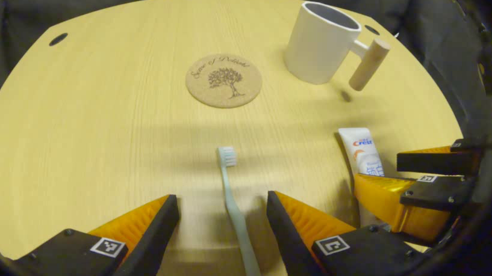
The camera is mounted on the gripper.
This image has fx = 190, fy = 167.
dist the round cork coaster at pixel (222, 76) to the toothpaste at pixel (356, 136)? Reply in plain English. In the real scene, the round cork coaster at pixel (222, 76) and the toothpaste at pixel (356, 136) are separated by 6.1 inches, point to point.
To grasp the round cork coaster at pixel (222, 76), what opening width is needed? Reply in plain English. The physical width of the round cork coaster at pixel (222, 76) comes out to 3.1 inches.
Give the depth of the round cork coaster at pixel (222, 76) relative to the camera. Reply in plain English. The round cork coaster at pixel (222, 76) appears at a camera distance of 7.8 inches.
